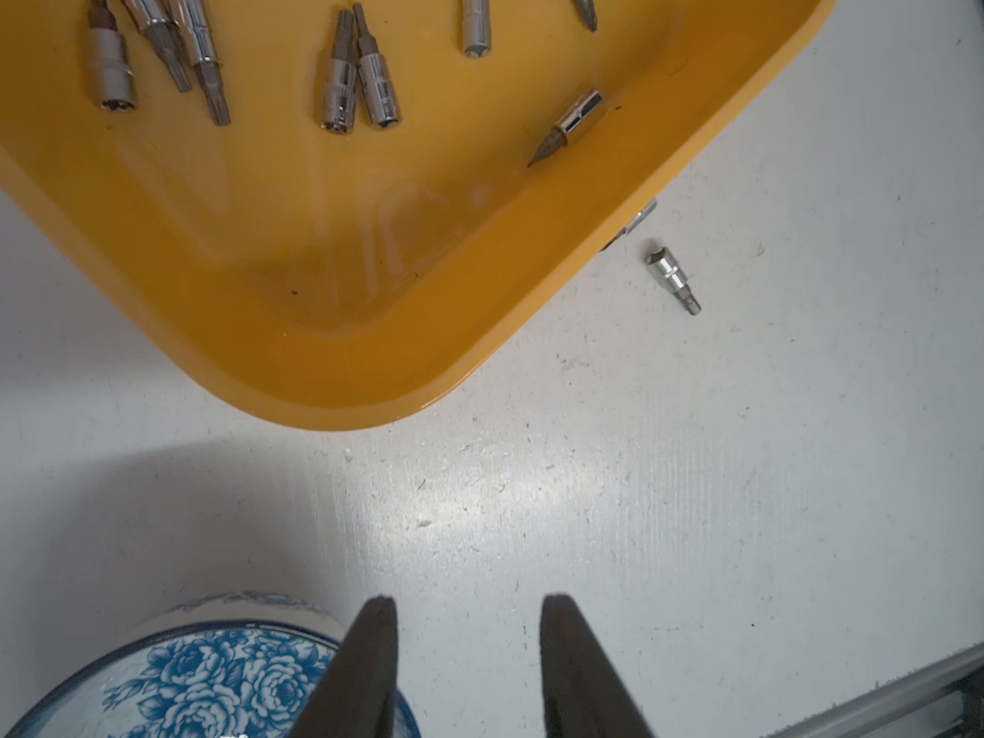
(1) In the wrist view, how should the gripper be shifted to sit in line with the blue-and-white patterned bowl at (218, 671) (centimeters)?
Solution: left 6.7 cm, down 8.4 cm
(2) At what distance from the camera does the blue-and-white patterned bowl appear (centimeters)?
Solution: about 16.3 cm
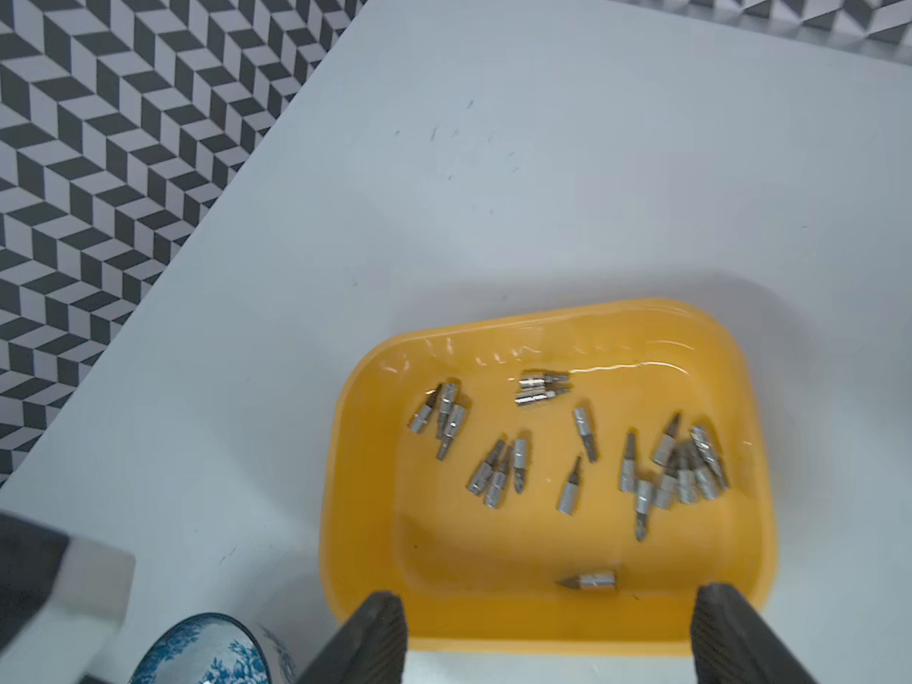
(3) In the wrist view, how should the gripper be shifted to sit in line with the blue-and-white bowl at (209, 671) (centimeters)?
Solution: left 18.9 cm, down 23.2 cm
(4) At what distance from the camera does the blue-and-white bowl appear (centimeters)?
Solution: about 30.4 cm
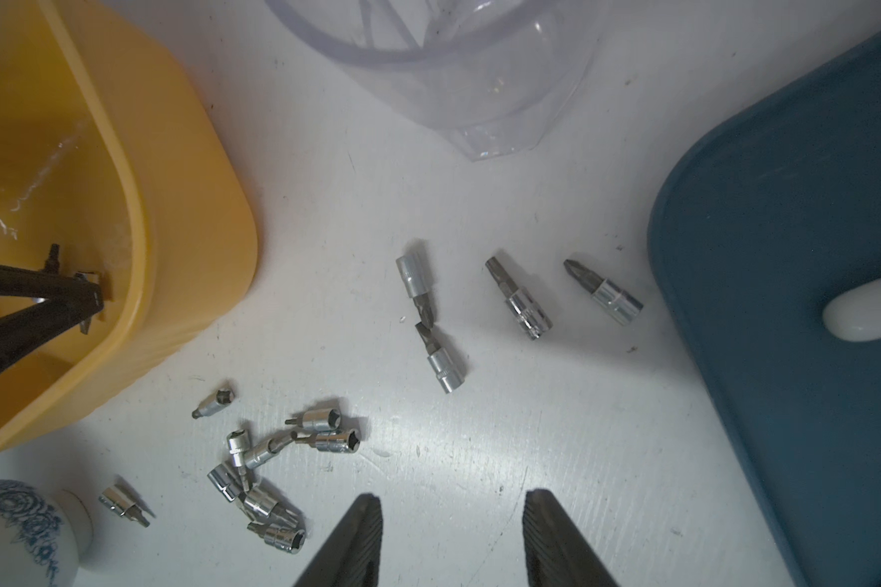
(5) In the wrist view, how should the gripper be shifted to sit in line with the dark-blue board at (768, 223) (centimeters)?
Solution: right 12.0 cm, up 6.0 cm
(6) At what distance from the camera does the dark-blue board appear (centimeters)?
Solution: about 12.0 cm
